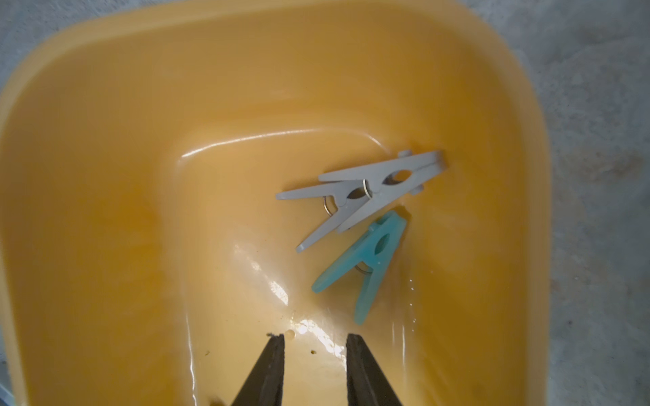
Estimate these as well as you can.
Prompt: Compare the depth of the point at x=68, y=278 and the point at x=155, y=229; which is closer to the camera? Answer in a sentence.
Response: Looking at the point at x=68, y=278 and the point at x=155, y=229, what sits nearer the lens is the point at x=68, y=278.

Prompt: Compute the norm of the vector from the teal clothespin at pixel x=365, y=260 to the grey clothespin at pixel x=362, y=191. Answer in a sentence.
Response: Between the teal clothespin at pixel x=365, y=260 and the grey clothespin at pixel x=362, y=191, the distance is 0.033 meters.

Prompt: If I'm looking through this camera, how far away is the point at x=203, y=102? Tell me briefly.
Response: The depth at the point at x=203, y=102 is 0.098 meters.

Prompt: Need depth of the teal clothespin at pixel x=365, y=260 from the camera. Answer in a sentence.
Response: The image puts the teal clothespin at pixel x=365, y=260 at a depth of 0.118 meters.

